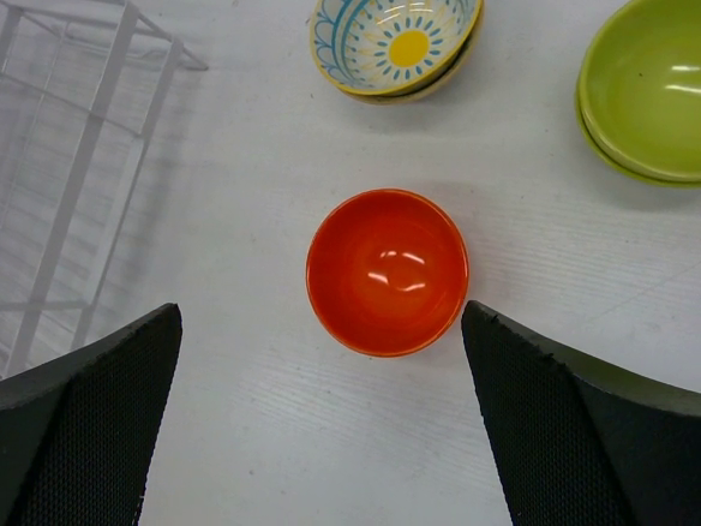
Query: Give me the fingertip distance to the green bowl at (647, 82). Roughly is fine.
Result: 276 mm
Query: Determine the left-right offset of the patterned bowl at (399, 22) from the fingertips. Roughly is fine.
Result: 58 mm to the right
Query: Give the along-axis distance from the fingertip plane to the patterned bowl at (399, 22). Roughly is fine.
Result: 288 mm
